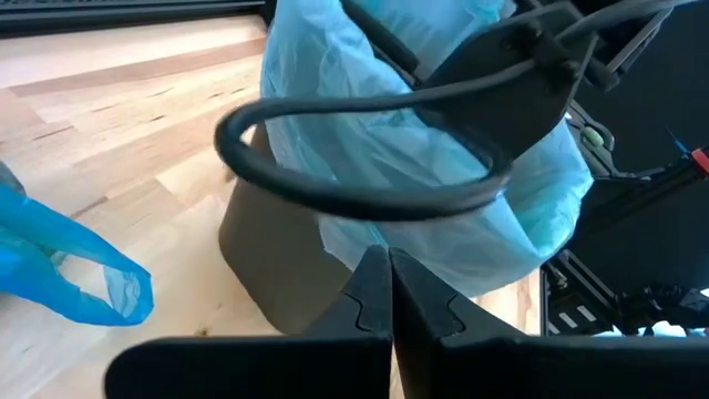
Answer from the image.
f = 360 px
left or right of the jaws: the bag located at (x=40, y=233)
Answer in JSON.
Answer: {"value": "left"}
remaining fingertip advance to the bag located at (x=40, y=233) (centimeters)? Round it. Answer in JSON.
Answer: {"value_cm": 8}
